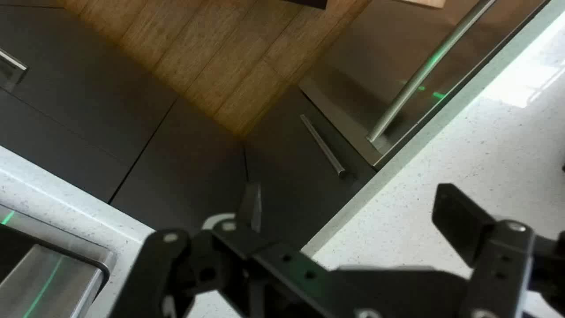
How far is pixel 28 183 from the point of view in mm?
361

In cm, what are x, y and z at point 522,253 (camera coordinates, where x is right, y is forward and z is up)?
(6.9, 9.5, -2.7)

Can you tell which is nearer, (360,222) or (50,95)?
(360,222)

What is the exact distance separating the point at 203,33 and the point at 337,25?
1.696ft

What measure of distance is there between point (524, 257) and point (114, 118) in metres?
0.725

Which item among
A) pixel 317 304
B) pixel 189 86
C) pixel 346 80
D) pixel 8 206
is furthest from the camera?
pixel 189 86

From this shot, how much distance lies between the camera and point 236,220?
4.80 inches

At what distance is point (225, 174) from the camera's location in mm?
857

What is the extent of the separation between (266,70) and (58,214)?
1025 mm

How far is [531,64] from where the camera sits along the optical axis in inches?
16.25

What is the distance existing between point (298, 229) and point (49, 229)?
0.353m

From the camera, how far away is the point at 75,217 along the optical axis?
385 millimetres

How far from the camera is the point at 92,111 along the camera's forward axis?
2.073 ft

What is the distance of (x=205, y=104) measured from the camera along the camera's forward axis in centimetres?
129.9

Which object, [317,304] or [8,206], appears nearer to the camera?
[317,304]

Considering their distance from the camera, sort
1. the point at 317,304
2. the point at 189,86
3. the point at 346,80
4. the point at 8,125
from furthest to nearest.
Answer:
1. the point at 189,86
2. the point at 346,80
3. the point at 8,125
4. the point at 317,304

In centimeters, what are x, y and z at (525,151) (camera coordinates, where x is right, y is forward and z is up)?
(34.5, 46.5, 1.2)

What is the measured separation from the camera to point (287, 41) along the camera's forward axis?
1.265m

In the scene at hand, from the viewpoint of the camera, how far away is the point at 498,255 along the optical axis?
0.308 ft

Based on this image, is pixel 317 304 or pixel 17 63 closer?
pixel 317 304

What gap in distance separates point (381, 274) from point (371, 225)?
1.348 ft

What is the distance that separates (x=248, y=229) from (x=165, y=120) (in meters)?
0.820

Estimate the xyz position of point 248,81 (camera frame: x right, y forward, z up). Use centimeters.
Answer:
(-14.7, 129.6, 31.7)
